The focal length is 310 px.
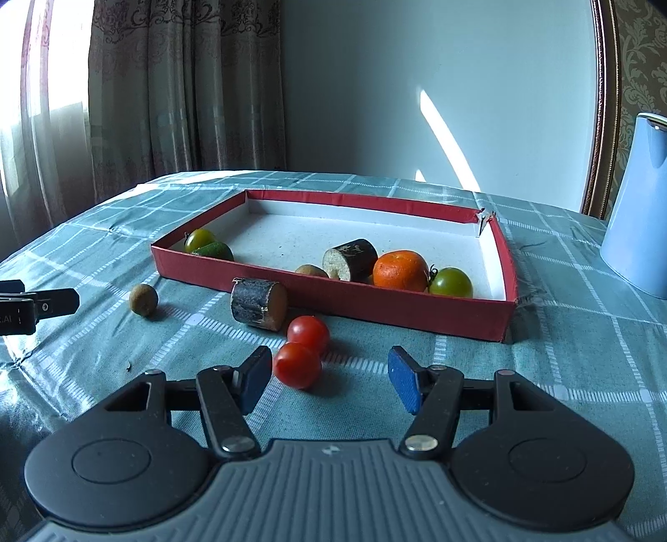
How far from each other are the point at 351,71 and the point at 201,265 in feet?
3.604

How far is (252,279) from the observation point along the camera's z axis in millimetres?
216

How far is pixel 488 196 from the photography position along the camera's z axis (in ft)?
1.733

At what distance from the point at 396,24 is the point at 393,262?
3.541 feet

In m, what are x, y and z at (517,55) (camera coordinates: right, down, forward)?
(0.584, -0.696, 0.650)

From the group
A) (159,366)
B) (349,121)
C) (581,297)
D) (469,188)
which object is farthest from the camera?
(349,121)

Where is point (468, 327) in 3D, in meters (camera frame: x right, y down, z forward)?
(0.095, 0.033, 0.198)

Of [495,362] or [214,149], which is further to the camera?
[214,149]

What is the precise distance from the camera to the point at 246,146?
1184 mm

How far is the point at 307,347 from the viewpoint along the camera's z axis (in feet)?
0.572

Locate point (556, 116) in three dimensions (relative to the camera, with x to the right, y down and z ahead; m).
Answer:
(0.692, -0.499, 0.670)

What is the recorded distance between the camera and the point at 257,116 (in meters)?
1.151

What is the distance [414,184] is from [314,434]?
510 millimetres

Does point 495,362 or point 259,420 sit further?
point 495,362

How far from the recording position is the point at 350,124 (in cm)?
111.1

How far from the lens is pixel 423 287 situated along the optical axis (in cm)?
22.5

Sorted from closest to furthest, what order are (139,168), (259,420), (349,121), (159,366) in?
(259,420) < (159,366) < (139,168) < (349,121)

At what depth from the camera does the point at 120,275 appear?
280 mm

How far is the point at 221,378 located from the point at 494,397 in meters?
0.080

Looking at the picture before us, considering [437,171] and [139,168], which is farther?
[437,171]

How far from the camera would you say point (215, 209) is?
13.88 inches

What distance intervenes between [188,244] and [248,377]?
0.721 feet

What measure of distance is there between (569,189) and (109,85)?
1486 millimetres
